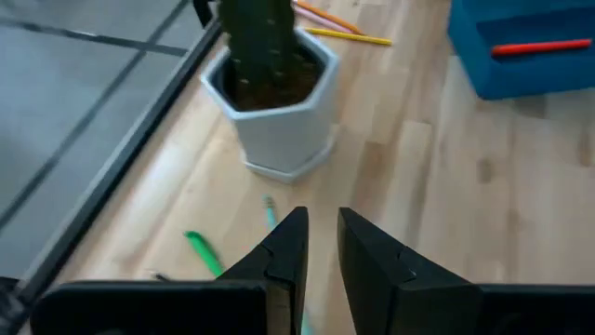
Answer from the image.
**Question:** Tell me if the surface at x=57, y=22 is farther away than the surface at x=38, y=229. Write 1 for yes and 0 for no.
**Answer:** 1

**Question:** Camera distance of the surface at x=162, y=116 (inches)?
**Answer:** 19.2 inches

**Question:** Let me know the depth of the surface at x=222, y=205. Use inches.
**Answer:** 15.7 inches

**Question:** Looking at this photo, what's the depth of the surface at x=204, y=140 (inches)?
**Answer:** 18.0 inches

**Question:** Is it the case that the surface at x=200, y=41 is closer to the camera than the surface at x=160, y=80? Write 1 for yes and 0 for no.
**Answer:** 1

**Question:** How far does the surface at x=204, y=140 sit from the surface at x=162, y=116 (inches)?
**Answer:** 3.7 inches

